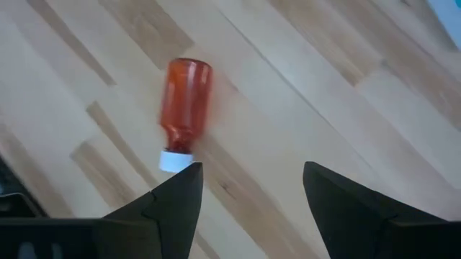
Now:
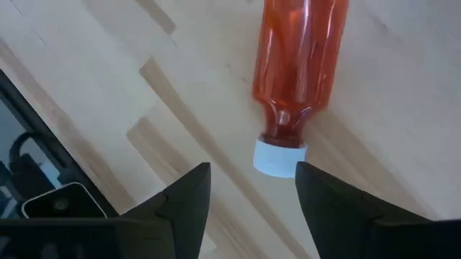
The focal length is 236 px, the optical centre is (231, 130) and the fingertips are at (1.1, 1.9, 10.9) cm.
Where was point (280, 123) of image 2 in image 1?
[175, 139]
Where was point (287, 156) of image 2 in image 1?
[180, 159]
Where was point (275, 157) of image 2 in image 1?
[172, 159]
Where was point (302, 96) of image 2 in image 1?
[188, 122]
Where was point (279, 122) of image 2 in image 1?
[174, 139]
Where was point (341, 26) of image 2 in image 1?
[211, 84]
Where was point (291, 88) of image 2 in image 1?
[181, 117]
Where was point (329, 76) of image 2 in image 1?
[203, 112]
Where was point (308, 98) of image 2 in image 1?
[191, 124]
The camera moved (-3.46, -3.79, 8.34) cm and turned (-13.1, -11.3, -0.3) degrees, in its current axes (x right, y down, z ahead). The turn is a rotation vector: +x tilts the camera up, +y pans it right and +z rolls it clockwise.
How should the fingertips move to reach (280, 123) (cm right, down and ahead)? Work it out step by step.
In image 1: (175, 139)
Lens distortion: small
Corrected for the turn = (175, 139) rotated by (13.1, 11.3, 0.3) degrees = (222, 85)
Disparity in x = 222 - 280 = -58 px
Pixels from centre = 222 - 231 = -9 px
Depth = (focal length * move right - pixels from centre * move ahead) / disparity = (236 * (-3.46) - (-9) * 8.34) / (-58) = (-816.56 - (-75.06)) / (-58) = -741.5 / (-58) = 12.8 cm
Right of the camera = (x - centre x) * depth / focal length = (280 - 231) * 12.8 / 236 = 2.7 cm
Down from the camera = (y - centre y) * depth / focal length = (123 - 130) * 12.8 / 236 = -0.4 cm
From the fingertips = (right, down, depth) - fingertips = (2.7, -0.4, 12.8) - (1.1, 1.9, 10.9) = (1.6, -2.3, 1.9) cm
If I closed now, would that point be between the fingertips? no
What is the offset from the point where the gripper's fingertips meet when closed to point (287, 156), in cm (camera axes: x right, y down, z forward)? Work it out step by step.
In image 1: (180, 159)
Lens distortion: small
Corrected for the turn = (180, 159) rotated by (13.1, 11.3, 0.3) degrees = (228, 104)
Disparity in x = 228 - 287 = -59 px
Pixels from centre = 228 - 231 = -3 px
Depth = (focal length * move right - pixels from centre * move ahead) / disparity = (236 * (-3.46) - (-3) * 8.34) / (-59) = (-816.56 - (-25.02)) / (-59) = -791.54 / (-59) = 13.4 cm
Right of the camera = (x - centre x) * depth / focal length = (287 - 231) * 13.4 / 236 = 3.2 cm
Down from the camera = (y - centre y) * depth / focal length = (156 - 130) * 13.4 / 236 = 1.5 cm
From the fingertips = (right, down, depth) - fingertips = (3.2, 1.5, 13.4) - (1.1, 1.9, 10.9) = (2.1, -0.4, 2.5) cm
If I closed now, would that point be between the fingertips? no
